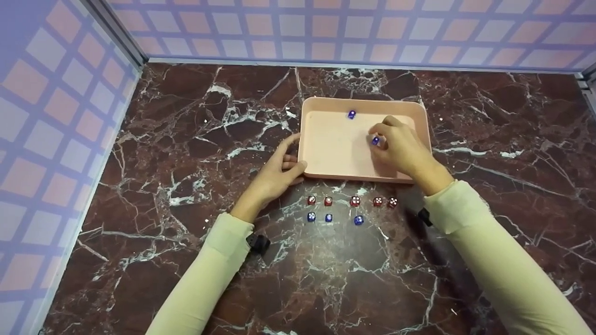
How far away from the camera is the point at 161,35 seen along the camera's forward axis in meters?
0.624

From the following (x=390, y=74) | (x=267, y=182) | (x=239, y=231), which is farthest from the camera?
(x=390, y=74)

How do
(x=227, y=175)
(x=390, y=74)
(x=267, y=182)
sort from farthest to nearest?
(x=390, y=74) → (x=227, y=175) → (x=267, y=182)

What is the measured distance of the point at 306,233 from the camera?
1.564 feet

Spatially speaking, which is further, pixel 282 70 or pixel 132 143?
pixel 282 70

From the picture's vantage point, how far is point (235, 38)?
615 mm

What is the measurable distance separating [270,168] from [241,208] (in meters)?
0.088

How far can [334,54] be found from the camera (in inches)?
25.44

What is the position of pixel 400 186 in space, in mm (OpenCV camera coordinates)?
(209, 30, 513)

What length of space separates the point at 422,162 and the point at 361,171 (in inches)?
5.17

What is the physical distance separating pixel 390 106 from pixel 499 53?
1.070 feet

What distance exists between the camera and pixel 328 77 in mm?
623

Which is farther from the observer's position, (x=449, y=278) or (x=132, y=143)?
(x=132, y=143)

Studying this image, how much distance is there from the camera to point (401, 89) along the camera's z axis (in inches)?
23.91

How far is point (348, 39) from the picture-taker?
0.607 metres

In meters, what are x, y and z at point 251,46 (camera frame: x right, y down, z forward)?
(-0.127, -0.327, 0.636)

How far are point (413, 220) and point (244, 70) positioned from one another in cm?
54.0

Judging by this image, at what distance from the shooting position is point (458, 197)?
1.207ft

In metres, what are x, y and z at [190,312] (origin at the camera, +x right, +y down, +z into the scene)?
(-0.151, 0.194, 0.338)

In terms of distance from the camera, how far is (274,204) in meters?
0.500

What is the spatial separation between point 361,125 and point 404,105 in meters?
0.112

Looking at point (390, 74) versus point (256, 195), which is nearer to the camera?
point (256, 195)

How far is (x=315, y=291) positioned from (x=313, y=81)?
0.480m
